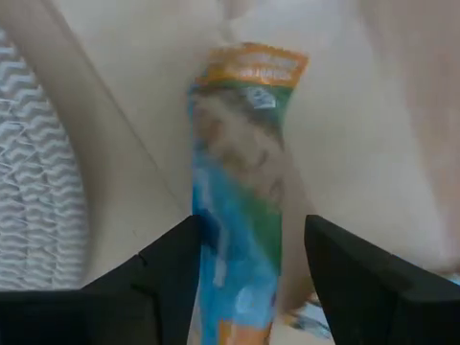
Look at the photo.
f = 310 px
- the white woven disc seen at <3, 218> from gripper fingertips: 8.9 cm
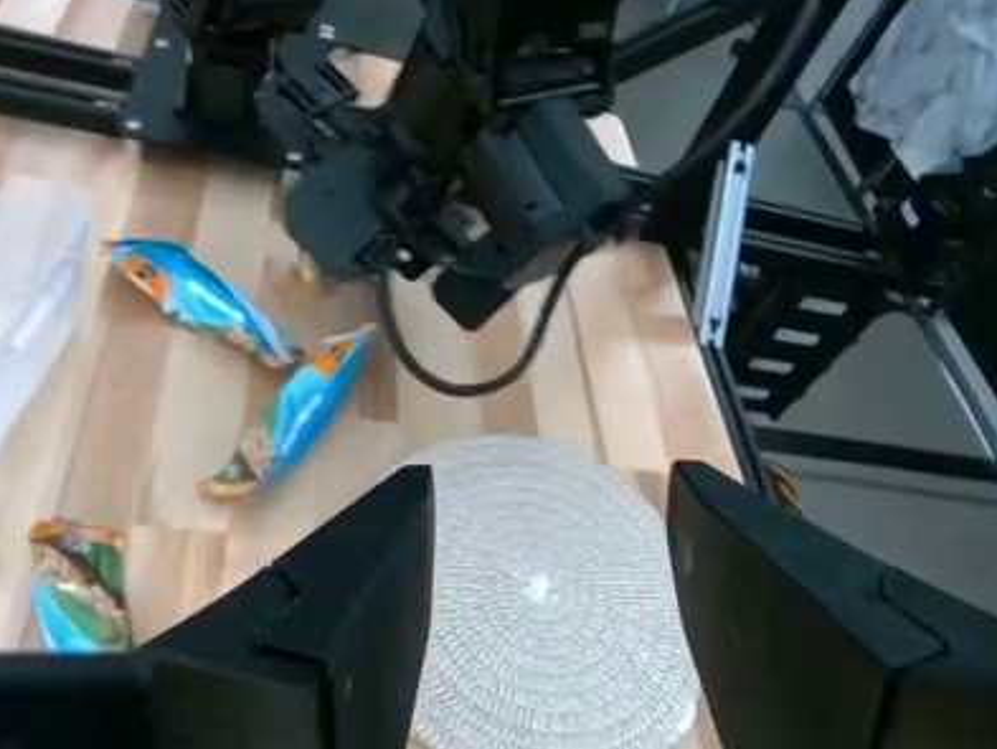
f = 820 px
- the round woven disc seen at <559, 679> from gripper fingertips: 32.4 cm
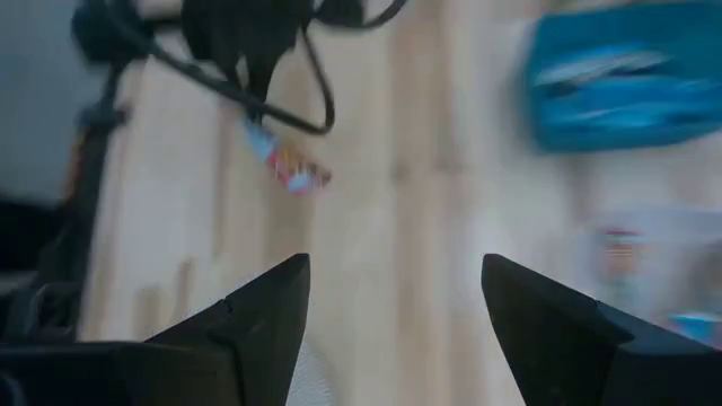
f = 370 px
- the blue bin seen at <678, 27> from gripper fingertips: 44.3 cm
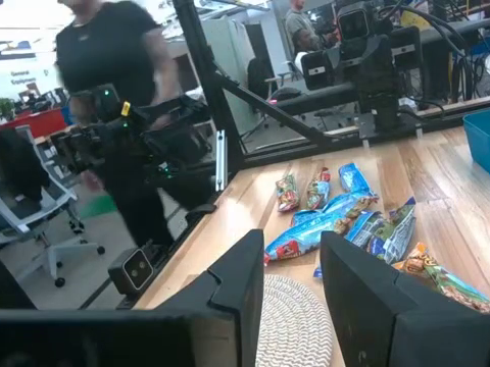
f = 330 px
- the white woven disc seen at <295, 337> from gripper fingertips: 22.2 cm
